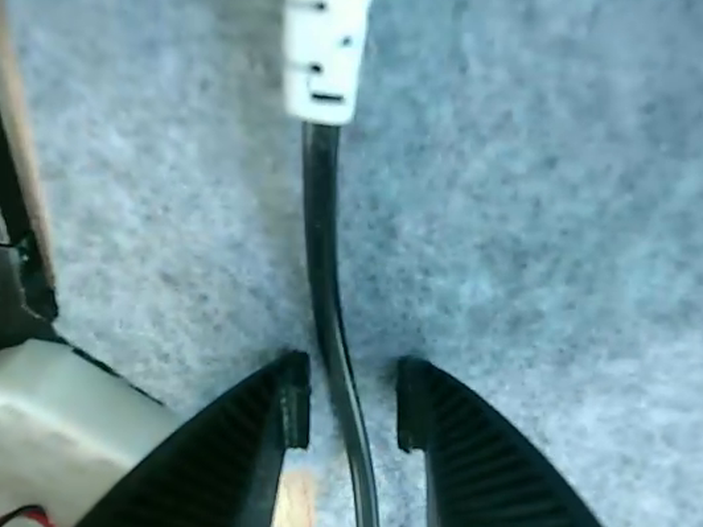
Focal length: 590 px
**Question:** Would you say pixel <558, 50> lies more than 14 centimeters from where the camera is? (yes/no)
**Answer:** No.

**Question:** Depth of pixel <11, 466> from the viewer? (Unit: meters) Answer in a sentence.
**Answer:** From where the picture was taken, pixel <11, 466> is about 0.161 meters away.

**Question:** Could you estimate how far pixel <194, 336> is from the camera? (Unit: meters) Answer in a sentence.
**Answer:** Pixel <194, 336> sits 0.137 meters from the camera.

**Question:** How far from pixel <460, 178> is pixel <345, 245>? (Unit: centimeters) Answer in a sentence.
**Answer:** The real-world distance between pixel <345, 245> and pixel <460, 178> is approximately 2.6 centimeters.

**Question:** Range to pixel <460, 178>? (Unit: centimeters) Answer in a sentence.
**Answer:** The z-distance from the camera to pixel <460, 178> is 10.1 centimeters.

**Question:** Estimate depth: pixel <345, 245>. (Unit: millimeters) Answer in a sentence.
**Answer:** Pixel <345, 245> is at a depth of 114 millimeters.

